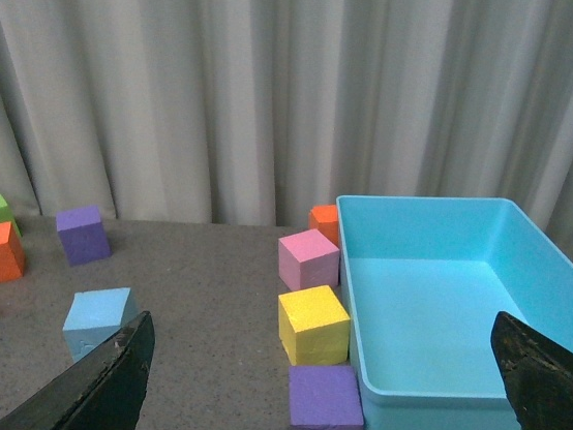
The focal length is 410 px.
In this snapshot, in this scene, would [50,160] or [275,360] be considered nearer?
[275,360]

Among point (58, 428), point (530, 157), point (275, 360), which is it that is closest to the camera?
point (58, 428)

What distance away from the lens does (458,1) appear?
0.559 meters

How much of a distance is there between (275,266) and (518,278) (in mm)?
322

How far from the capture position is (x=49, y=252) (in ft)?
2.066

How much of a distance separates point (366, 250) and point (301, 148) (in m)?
0.203

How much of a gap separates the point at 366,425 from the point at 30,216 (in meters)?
0.679

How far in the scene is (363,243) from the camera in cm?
60.8

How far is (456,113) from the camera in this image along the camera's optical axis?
2.160 ft

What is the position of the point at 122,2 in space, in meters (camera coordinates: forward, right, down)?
(0.551, -0.218, -0.283)

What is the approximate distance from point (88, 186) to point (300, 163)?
0.361 metres

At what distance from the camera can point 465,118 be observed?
660 millimetres

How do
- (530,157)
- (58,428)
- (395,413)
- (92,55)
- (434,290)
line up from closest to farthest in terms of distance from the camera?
1. (58,428)
2. (395,413)
3. (434,290)
4. (92,55)
5. (530,157)

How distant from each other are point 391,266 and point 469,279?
10.6 cm

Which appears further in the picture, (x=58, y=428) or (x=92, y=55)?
(x=92, y=55)

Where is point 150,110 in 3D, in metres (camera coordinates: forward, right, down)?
(0.616, -0.203, -0.156)

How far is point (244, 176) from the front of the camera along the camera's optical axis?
0.678 meters

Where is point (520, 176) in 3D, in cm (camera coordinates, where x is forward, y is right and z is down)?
(67.4, 38.1, -6.3)

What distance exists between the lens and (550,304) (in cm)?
45.4

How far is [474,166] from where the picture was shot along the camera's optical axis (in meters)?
0.674

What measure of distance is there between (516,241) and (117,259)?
563 mm

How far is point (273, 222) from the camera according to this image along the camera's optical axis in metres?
0.727

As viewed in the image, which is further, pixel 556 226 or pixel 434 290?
pixel 556 226
